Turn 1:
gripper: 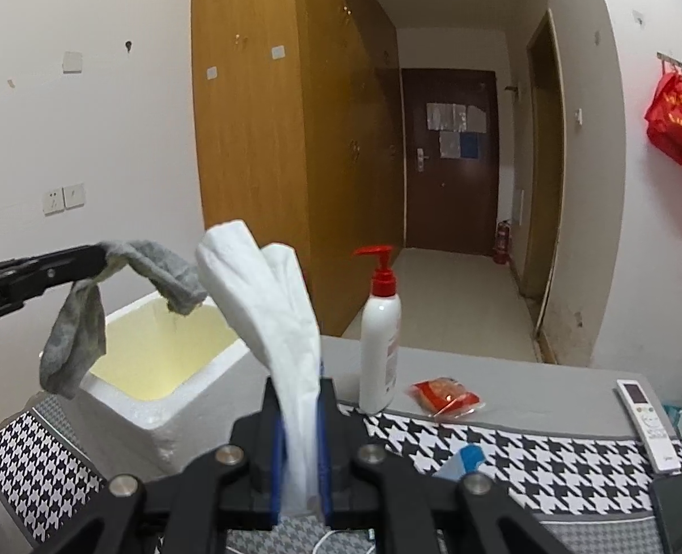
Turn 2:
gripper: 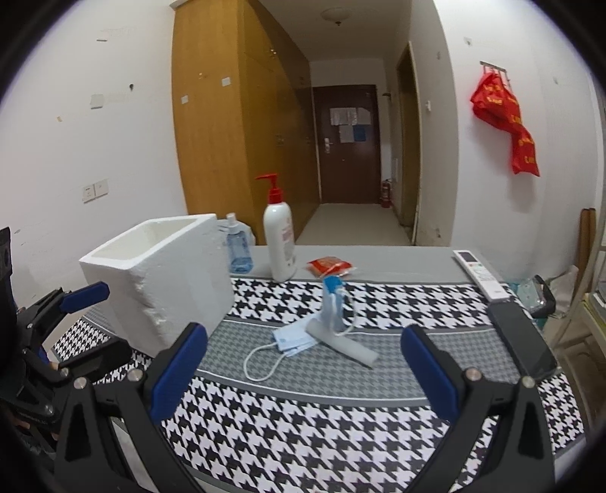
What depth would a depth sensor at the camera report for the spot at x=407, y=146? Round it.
226 centimetres

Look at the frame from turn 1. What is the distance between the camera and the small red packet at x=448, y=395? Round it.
39 centimetres

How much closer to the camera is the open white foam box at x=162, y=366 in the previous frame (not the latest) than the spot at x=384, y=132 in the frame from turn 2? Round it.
281 centimetres

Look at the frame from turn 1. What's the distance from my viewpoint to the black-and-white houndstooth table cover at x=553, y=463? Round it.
30 centimetres

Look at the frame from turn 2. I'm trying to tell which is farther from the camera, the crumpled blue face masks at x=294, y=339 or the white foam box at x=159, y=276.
the crumpled blue face masks

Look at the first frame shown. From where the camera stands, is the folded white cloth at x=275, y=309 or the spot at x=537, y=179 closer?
the folded white cloth at x=275, y=309

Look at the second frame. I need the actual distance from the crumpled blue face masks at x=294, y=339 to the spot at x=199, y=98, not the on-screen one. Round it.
166 centimetres

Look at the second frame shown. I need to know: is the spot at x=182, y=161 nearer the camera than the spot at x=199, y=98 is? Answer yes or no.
no

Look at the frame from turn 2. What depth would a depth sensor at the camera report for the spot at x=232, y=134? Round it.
129 centimetres

